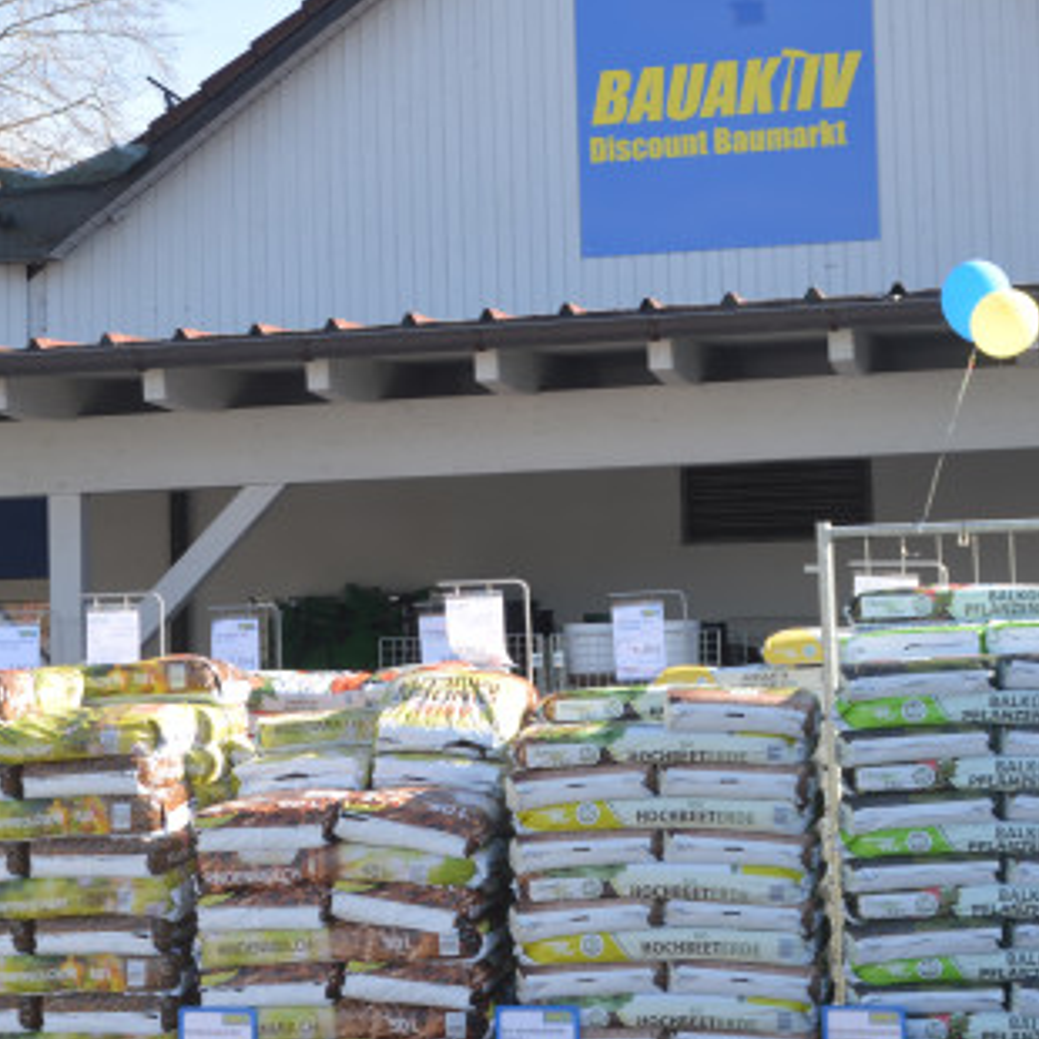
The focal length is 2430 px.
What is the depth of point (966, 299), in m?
9.453
